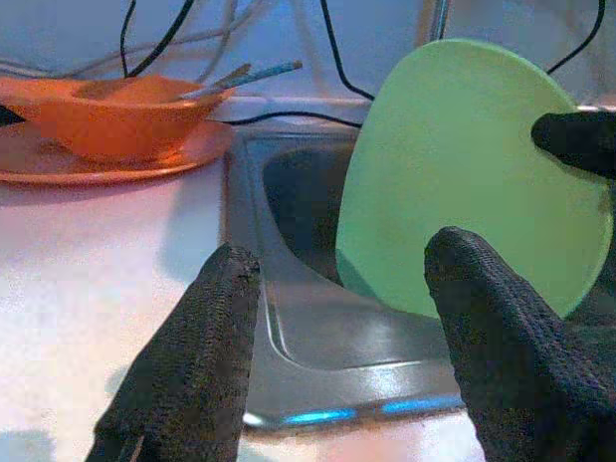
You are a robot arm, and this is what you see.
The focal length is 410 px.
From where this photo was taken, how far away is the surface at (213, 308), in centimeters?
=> 7.5 cm
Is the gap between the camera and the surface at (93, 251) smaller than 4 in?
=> no
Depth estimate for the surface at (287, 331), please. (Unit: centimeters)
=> 16.6 cm
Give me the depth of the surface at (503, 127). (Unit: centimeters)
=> 25.2 cm
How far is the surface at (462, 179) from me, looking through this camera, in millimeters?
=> 272 mm
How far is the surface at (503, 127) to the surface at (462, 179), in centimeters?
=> 4.1 cm
